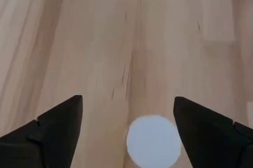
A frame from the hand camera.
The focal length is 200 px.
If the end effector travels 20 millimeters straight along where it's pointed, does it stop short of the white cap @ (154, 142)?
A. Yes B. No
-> A
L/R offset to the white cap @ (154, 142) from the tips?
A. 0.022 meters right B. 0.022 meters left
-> A
